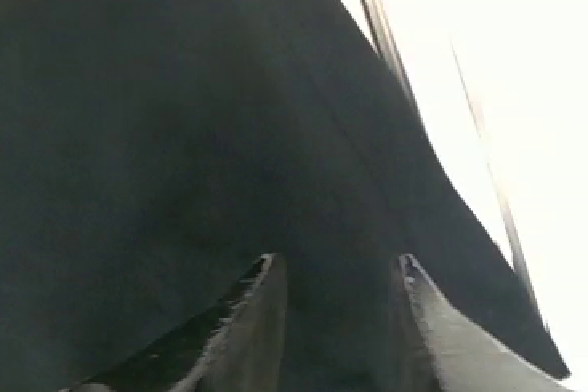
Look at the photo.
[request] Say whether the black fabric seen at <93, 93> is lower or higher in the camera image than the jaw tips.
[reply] higher
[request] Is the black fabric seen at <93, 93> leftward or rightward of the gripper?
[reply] left
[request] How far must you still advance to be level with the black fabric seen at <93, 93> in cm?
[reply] 4.1
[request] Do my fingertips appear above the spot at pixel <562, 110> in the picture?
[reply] no
